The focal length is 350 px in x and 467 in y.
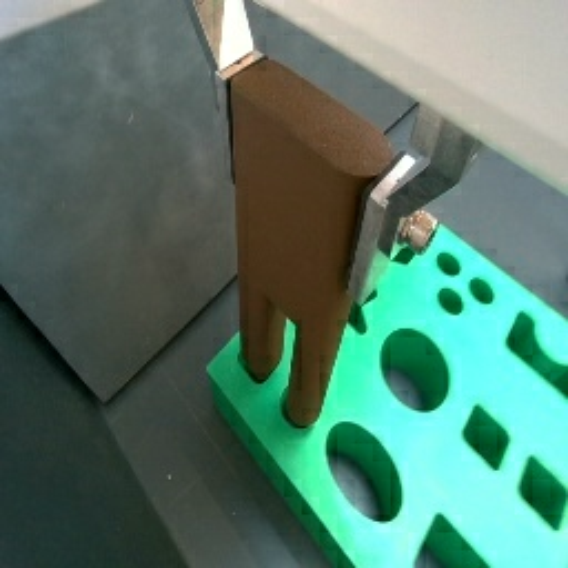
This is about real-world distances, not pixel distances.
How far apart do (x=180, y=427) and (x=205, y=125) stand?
0.656 ft

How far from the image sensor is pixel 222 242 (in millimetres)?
340

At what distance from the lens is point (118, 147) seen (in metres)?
0.27

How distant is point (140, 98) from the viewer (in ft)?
0.92

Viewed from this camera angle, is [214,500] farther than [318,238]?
Yes

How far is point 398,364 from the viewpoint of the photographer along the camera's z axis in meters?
0.31

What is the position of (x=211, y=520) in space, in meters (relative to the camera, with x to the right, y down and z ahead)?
(-0.048, 0.130, 0.255)

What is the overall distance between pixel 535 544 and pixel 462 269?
162 millimetres

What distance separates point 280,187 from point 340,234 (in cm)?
2.7

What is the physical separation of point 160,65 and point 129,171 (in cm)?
7.2

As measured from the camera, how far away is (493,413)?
24.8 centimetres

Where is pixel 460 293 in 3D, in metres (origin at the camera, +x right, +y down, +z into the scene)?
(0.157, 0.005, 0.296)

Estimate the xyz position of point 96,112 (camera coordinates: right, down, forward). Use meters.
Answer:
(-0.137, -0.099, 0.261)

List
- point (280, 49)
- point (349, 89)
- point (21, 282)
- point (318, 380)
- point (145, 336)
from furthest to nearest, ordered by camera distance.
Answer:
point (349, 89)
point (280, 49)
point (145, 336)
point (21, 282)
point (318, 380)

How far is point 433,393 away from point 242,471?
0.16m

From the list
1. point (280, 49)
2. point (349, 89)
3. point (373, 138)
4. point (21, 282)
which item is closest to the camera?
point (373, 138)

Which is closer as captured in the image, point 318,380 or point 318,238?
point 318,238

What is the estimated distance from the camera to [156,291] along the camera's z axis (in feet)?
1.00

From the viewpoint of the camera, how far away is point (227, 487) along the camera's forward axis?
266 mm

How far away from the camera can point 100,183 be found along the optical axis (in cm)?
26.9

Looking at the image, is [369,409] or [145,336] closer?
[369,409]

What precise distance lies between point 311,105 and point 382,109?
1.289 feet

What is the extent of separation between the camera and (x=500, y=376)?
0.858 ft
